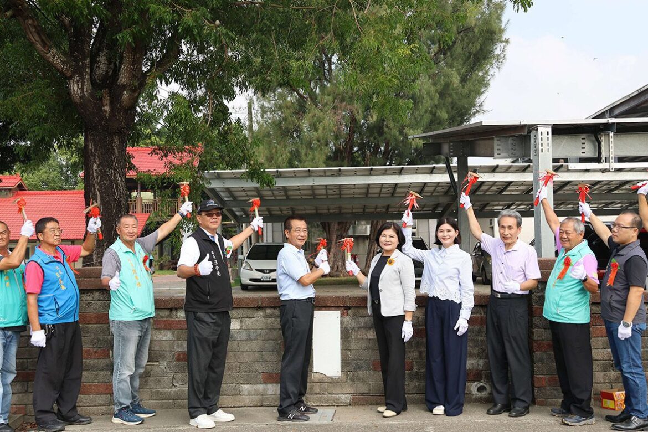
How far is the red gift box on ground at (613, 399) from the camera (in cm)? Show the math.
Edges: (600, 399), (624, 399)
Physical size: about 22.0 cm
Apparent size = 624 - 600 = 24 px
Focal length: about 640 px
Distance from the camera = focal length * physical size / apparent size = 640 * 22.0 / 24 = 586.7 cm
